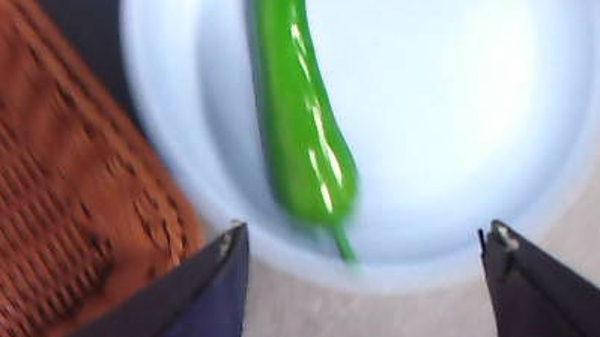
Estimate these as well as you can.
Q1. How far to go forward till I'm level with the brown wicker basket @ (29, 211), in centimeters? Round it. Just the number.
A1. 18

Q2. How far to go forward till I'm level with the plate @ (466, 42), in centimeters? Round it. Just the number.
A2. 26

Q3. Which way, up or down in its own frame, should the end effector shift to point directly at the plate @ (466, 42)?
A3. down

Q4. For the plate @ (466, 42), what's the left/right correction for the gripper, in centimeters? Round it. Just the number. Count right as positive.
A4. 5

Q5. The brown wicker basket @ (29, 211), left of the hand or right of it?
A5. left

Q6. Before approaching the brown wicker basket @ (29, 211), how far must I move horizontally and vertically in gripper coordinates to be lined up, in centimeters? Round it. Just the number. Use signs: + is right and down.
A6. -16, 9

